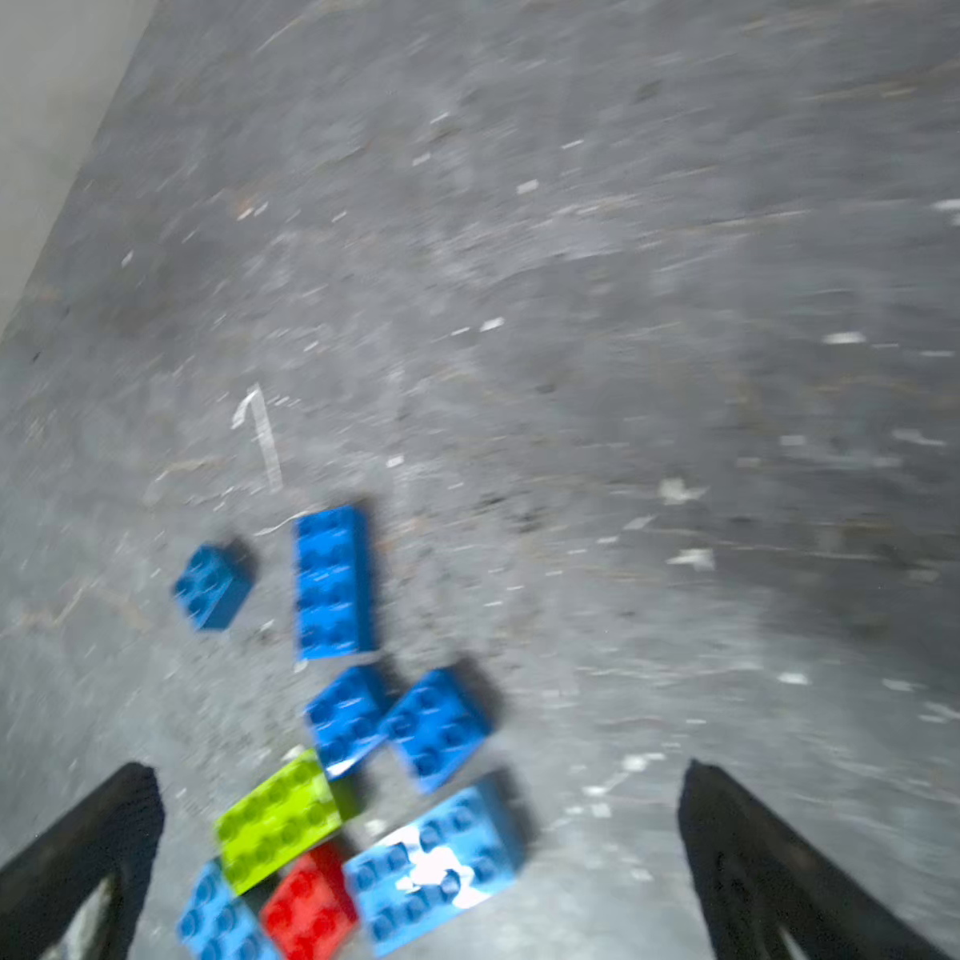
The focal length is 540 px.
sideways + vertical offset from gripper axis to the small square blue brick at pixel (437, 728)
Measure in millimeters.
right 2 mm, then down 89 mm
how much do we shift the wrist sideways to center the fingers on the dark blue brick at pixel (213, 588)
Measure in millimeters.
left 114 mm
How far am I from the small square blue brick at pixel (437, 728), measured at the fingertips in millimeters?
125 mm
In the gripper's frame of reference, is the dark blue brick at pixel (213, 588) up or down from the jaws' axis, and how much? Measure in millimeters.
down 83 mm
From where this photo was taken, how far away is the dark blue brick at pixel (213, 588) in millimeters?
280 mm
